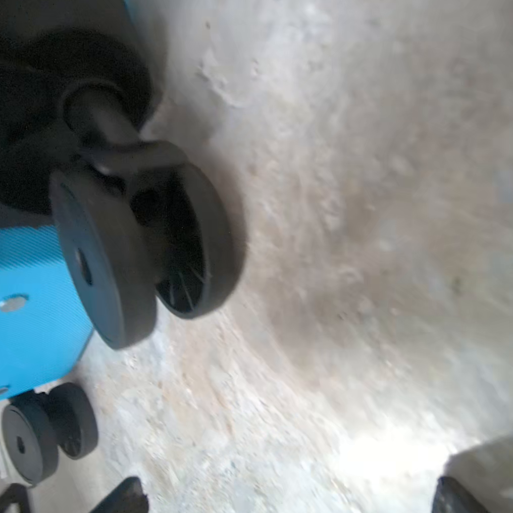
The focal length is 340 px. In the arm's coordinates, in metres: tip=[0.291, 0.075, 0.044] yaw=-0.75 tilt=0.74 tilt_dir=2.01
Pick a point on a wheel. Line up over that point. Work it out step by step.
Wheel: pixel (68, 404)
Where the gripper would land: (338, 439)
Error right in the picture: about -0.221 m
Error up in the picture: about -0.056 m (measured in the arm's xy plane; from this camera angle, the point appears above the landing spot)
Picture right, in the arm's axes = (cos(yaw), sin(yaw)) = (cos(-0.75), sin(-0.75)) = (0.732, -0.682)
Picture up, in the arm's axes = (-sin(yaw), cos(yaw)) = (0.682, 0.732)
Move = error right * picture right + error up * picture up = -0.221 * (0.732, -0.682) + (-0.056) * (0.682, 0.732) = (-0.200, 0.110) m
Goal = tip + move = (0.291, 0.075) + (-0.200, 0.110) = (0.091, 0.185) m
Length of the move = sqrt((-0.200)^2 + 0.110^2) = 0.228 m
Already lined up (within 0.02 m)? 0.228 >= 0.02, so no
